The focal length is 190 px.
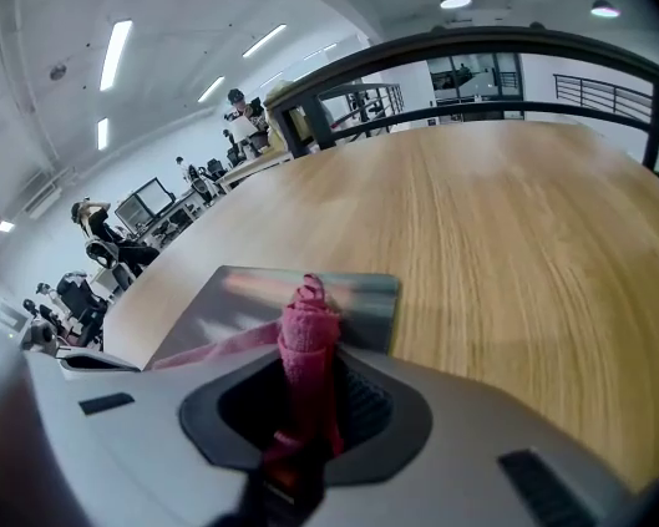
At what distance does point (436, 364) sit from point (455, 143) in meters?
0.384

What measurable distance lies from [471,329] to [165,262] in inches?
23.02

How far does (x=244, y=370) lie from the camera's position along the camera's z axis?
0.235 ft

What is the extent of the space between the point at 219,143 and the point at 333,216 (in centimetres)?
635.1

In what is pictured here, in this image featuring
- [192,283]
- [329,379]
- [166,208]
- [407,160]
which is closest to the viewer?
[329,379]

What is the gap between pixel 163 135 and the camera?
10.264ft

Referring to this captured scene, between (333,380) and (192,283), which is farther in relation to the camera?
(192,283)

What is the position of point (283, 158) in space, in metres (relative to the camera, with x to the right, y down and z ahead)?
(-0.287, -0.672, 1.072)

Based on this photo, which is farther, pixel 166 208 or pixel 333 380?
pixel 166 208

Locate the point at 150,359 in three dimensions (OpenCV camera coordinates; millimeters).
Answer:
(-215, 123, 158)

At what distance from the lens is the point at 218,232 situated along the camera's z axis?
0.364 m

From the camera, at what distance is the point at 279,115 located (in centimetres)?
60.8

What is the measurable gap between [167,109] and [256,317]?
6346 mm

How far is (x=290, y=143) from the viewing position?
0.709 meters

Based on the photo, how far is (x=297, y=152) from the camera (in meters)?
0.740

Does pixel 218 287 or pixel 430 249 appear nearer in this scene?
pixel 430 249

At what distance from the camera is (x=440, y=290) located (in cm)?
12.3

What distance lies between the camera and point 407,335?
0.111m

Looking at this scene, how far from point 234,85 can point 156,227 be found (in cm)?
487.8

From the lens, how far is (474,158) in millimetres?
228

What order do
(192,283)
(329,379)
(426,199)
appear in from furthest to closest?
(192,283) → (426,199) → (329,379)

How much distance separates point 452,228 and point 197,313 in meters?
0.289

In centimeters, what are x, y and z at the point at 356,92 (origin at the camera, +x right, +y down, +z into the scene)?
(28.9, -155.0, 133.4)
